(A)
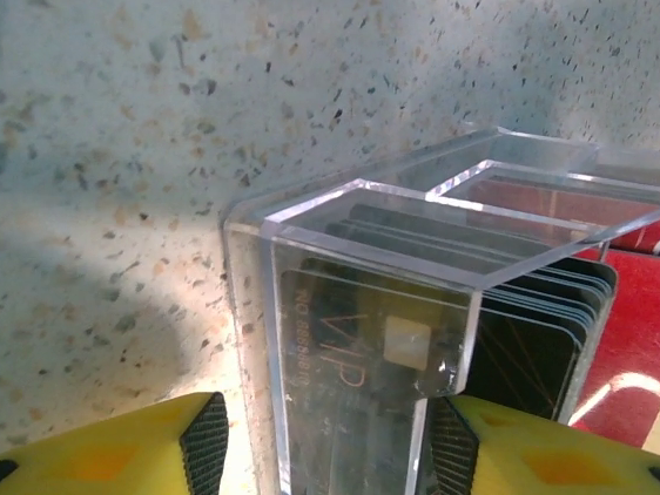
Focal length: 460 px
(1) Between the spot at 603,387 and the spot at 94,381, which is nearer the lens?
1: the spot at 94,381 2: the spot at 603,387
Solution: 1
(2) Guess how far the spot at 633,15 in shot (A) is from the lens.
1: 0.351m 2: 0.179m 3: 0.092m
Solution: 2
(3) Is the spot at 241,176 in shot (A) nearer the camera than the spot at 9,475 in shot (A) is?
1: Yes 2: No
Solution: 2
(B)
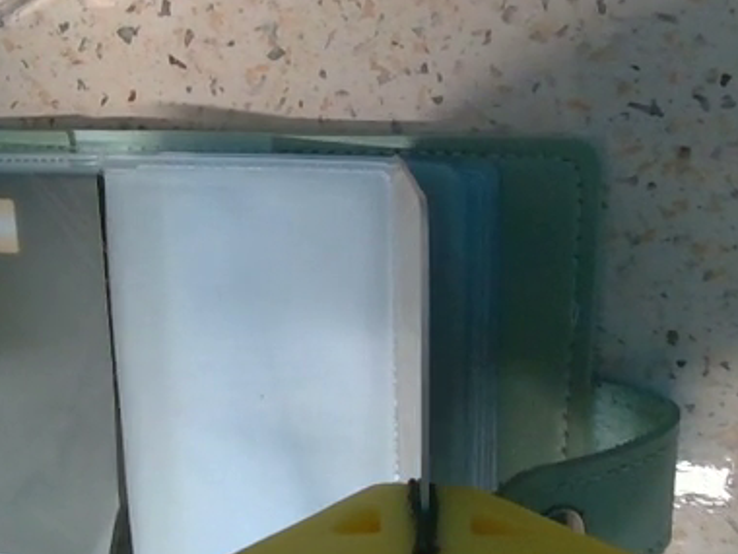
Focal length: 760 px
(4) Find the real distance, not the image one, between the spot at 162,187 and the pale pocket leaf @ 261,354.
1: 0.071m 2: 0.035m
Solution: 2
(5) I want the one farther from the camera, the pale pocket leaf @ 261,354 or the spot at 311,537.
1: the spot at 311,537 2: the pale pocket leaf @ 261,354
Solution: 2
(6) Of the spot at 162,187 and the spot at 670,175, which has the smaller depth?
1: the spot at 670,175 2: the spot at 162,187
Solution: 1
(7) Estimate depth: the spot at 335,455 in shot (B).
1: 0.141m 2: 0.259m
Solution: 1
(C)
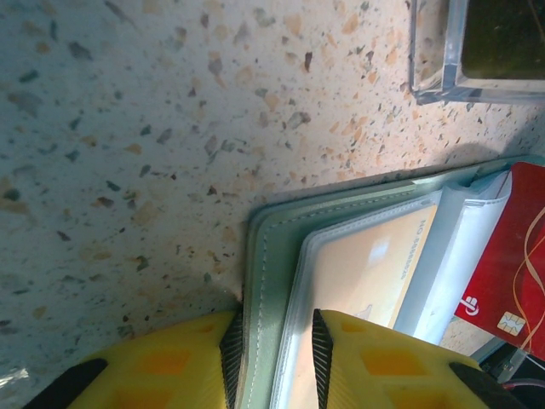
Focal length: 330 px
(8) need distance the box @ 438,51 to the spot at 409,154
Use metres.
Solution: 0.029m
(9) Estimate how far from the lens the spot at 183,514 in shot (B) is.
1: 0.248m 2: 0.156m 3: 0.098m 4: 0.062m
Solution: 2
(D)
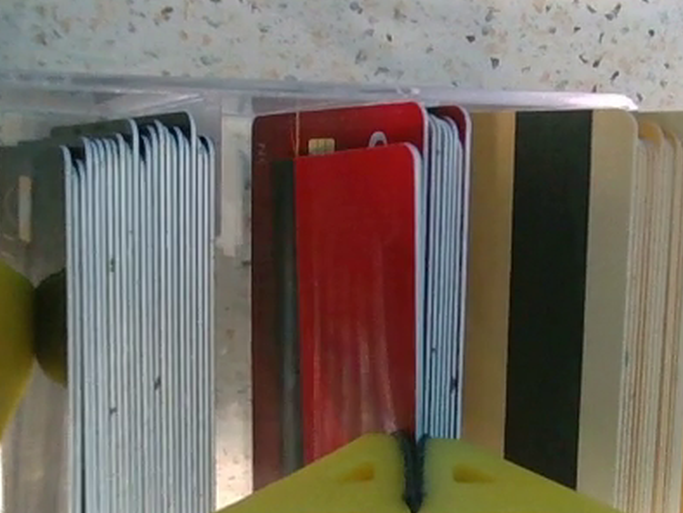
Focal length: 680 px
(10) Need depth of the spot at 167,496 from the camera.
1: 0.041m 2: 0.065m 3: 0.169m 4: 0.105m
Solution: 4
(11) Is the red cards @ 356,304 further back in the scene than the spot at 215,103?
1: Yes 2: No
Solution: 2
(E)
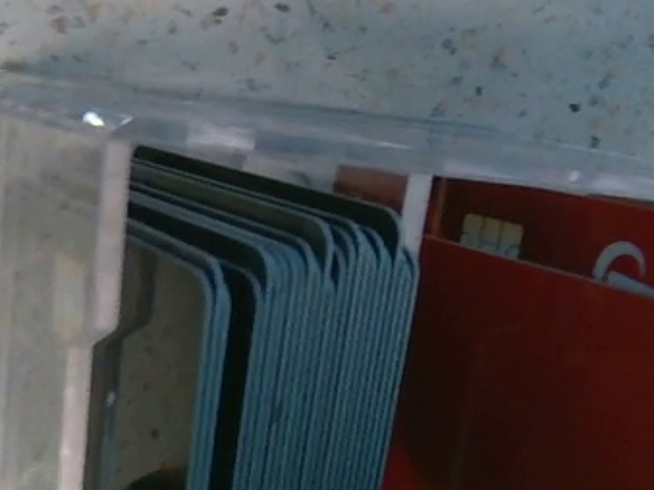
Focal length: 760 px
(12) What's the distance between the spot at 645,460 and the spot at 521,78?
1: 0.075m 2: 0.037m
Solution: 1
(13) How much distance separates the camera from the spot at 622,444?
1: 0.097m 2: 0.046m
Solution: 1
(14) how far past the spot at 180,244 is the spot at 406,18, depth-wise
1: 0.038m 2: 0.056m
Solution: 2
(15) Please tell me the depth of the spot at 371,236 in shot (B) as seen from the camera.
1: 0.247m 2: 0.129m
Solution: 2
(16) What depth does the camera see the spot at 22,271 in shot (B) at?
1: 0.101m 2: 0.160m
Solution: 2
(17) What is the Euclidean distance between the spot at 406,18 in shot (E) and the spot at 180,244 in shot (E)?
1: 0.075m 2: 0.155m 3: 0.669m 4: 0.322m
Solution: 1
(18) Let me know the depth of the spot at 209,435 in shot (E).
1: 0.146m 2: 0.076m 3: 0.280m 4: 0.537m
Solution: 2
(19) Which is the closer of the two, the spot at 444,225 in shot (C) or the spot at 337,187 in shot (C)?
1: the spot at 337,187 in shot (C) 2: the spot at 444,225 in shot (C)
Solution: 1
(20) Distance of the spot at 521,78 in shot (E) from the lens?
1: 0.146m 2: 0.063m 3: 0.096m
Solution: 1
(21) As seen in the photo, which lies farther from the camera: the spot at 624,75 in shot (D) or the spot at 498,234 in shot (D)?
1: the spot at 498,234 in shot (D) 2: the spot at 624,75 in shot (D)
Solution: 2
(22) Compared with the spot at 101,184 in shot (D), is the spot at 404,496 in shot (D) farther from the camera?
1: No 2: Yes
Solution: 1
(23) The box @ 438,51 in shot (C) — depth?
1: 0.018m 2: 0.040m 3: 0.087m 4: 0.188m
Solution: 3
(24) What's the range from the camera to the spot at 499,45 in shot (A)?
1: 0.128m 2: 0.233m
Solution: 1
